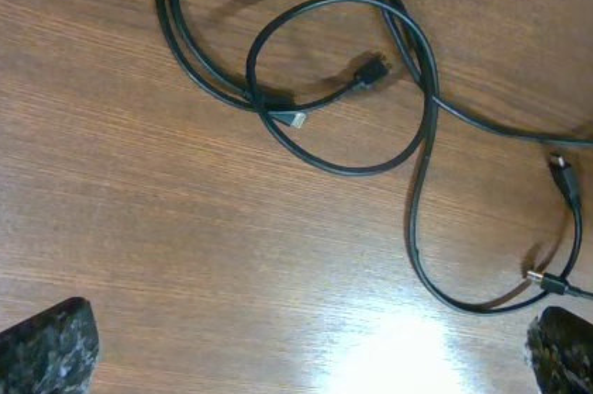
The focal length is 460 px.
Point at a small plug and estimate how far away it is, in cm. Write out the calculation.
Location: (372, 72)
Edge pixels: (357, 83), (385, 62)
Size in pixels = sqrt((385 - 357)^2 + (83 - 62)^2) = 35 px
Real size ≈ 2.6 cm
Distance = focal length * real size / size in pixels = 460 * 2.6 / 35 = 34.2 cm
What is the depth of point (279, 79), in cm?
31.5
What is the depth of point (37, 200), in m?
0.287
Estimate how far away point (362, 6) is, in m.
0.322
